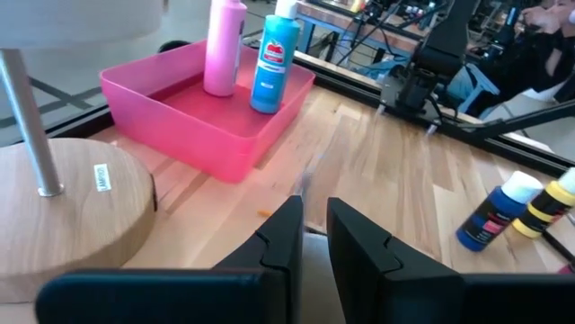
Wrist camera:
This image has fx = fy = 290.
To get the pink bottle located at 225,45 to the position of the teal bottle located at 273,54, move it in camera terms 72 millimeters right, 19 millimeters down and 16 millimeters back.
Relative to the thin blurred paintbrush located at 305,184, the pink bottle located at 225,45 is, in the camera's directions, 114 millimeters left, 198 millimeters up and 70 millimeters forward.
